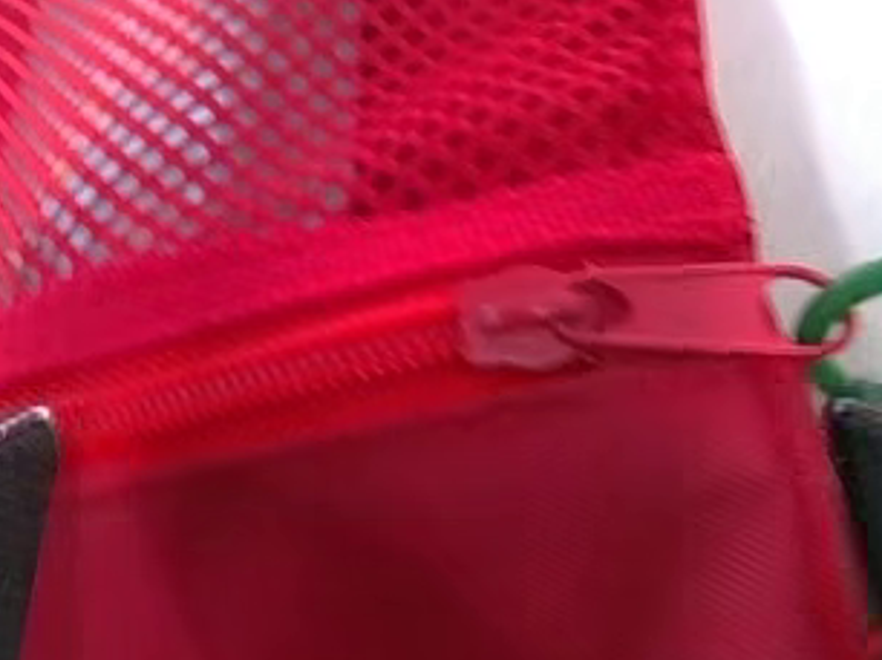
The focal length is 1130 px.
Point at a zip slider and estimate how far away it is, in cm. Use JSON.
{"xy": [528, 318], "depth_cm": 9.4}
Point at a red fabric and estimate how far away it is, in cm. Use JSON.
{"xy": [162, 174], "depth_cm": 12.5}
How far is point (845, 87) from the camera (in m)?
0.117
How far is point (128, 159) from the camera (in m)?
0.128
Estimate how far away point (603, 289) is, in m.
0.094
